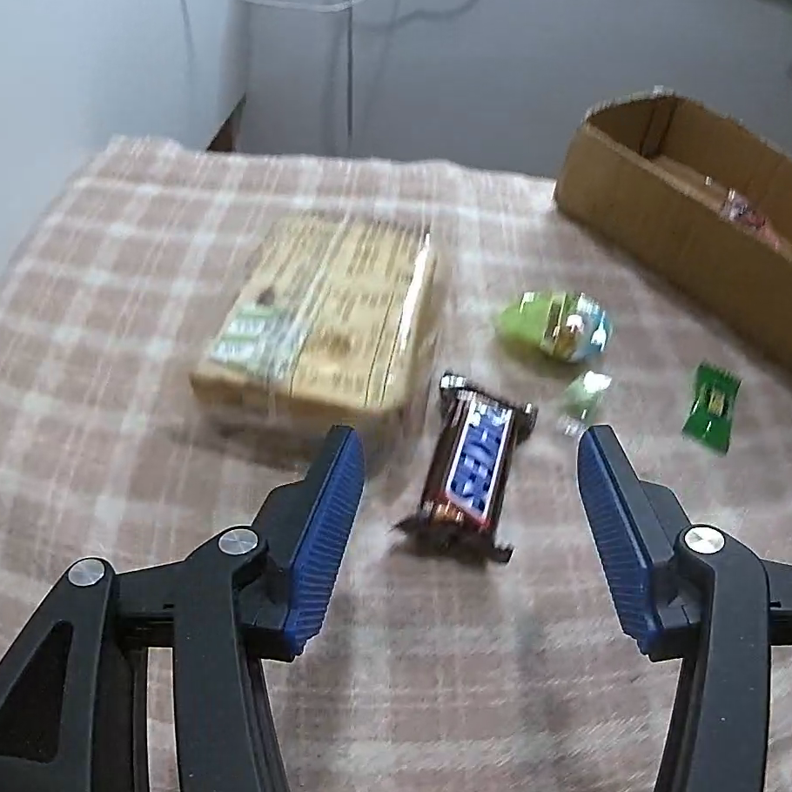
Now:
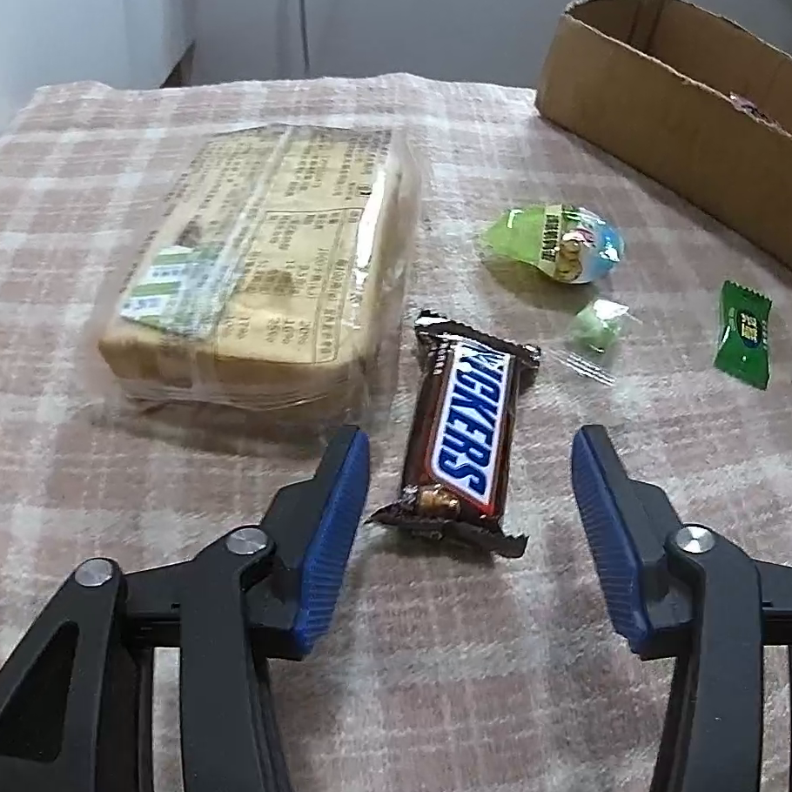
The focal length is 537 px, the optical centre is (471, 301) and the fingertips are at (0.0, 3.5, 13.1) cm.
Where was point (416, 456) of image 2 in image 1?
[434, 482]
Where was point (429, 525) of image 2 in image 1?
[440, 533]
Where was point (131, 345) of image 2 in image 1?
[220, 381]
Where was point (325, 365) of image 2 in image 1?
[373, 411]
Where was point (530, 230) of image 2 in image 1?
[537, 314]
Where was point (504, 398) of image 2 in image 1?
[504, 445]
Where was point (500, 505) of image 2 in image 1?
[494, 524]
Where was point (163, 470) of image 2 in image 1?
[233, 479]
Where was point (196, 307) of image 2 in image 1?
[276, 358]
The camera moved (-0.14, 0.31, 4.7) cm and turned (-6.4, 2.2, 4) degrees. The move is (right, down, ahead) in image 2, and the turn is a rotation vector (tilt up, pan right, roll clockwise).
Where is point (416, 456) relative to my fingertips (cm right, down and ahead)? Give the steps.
Match in image 1: (434, 482)
Lens distortion: too large to triangulate
Depth ≈ 12.8 cm
Right of the camera = (x - centre x) * depth / focal length = (416 - 471) * 12.8 / 537 = -1.3 cm
Down from the camera = (y - centre y) * depth / focal length = (456 - 301) * 12.8 / 537 = 3.7 cm
From the fingertips = (right, down, depth) - fingertips = (-1.3, 3.7, 12.8) - (0.0, 3.5, 13.1) = (-1.3, 0.2, -0.3) cm
Between the fingers? yes
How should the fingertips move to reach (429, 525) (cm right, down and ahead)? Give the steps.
Match in image 1: (440, 533)
Lens distortion: too large to triangulate
Depth ≈ 12.0 cm
Right of the camera ≈ -1.0 cm
Down from the camera ≈ 5.3 cm
From the fingertips = (right, down, depth) - fingertips = (-1.0, 5.3, 12.0) - (0.0, 3.5, 13.1) = (-1.0, 1.8, -1.1) cm
Between the fingers? maybe
